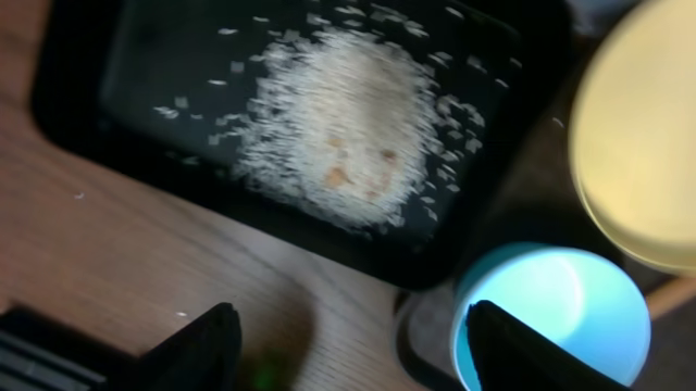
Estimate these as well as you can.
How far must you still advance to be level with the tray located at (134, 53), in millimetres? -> It's 178 mm.
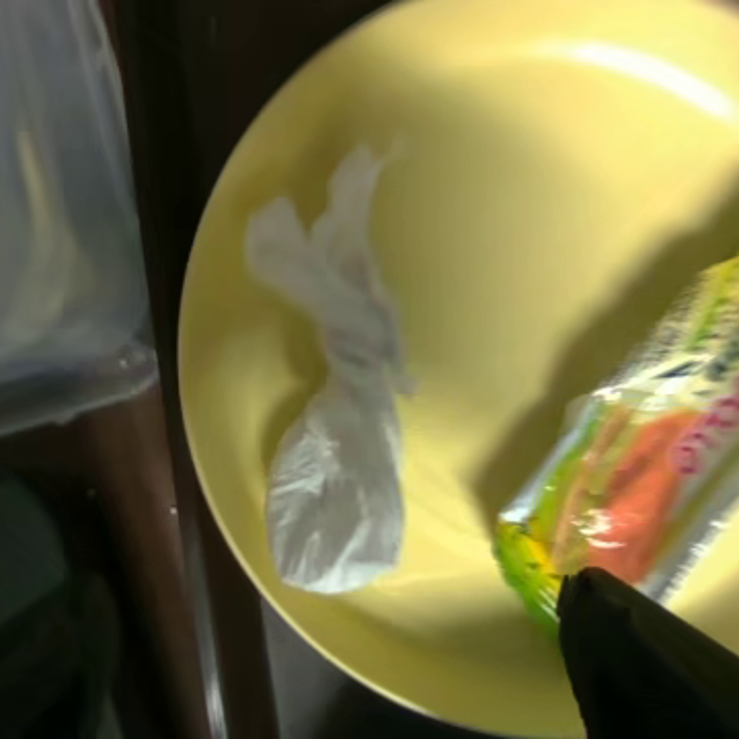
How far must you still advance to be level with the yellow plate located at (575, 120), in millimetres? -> It's 116 mm.
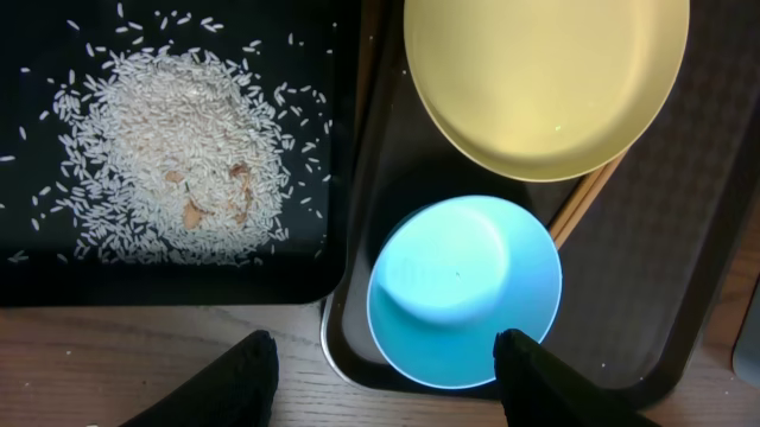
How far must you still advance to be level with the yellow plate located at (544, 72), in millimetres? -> It's 198 mm.
